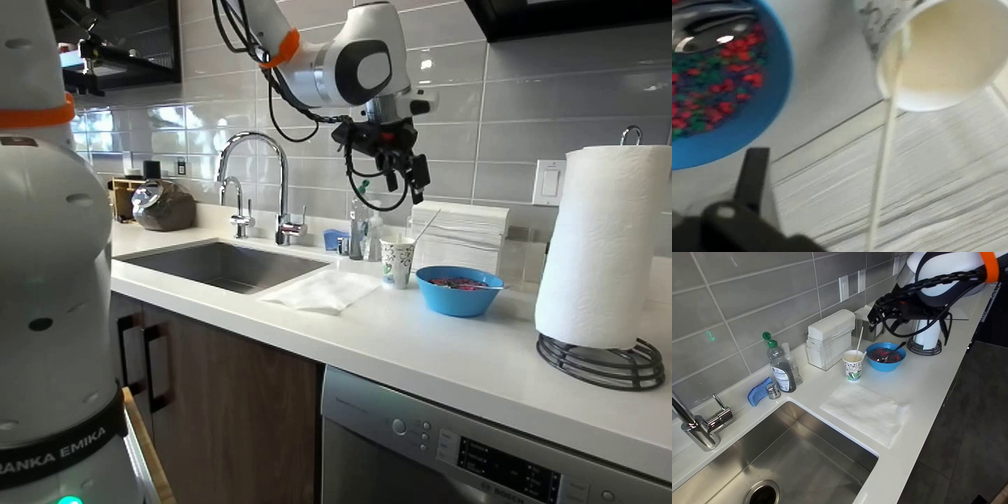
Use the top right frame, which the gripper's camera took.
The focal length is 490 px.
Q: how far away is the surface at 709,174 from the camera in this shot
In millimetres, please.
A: 484 mm
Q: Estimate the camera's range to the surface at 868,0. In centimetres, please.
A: 30.6 cm
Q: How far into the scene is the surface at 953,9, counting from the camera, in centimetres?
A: 31.0 cm
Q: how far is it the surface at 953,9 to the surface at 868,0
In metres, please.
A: 0.052 m
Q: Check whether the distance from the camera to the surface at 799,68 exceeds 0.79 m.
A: no
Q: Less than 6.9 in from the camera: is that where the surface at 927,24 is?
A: no
